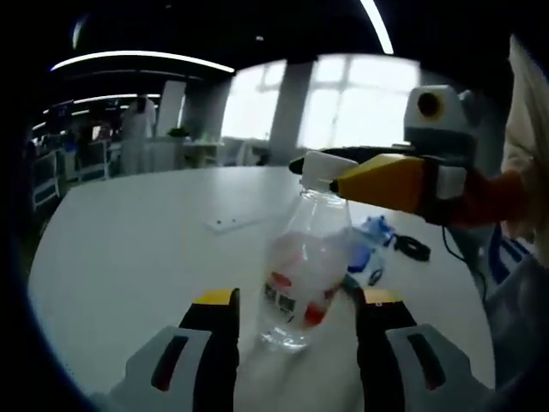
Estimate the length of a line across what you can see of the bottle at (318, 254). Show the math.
Real size ≈ 4.6 cm
Edges: (275, 237), (345, 266)
Apparent size = √((345 - 275)² + (266 - 237)²) = 76 px
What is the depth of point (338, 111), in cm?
236.3
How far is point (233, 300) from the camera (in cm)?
8.6
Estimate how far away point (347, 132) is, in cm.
236.5
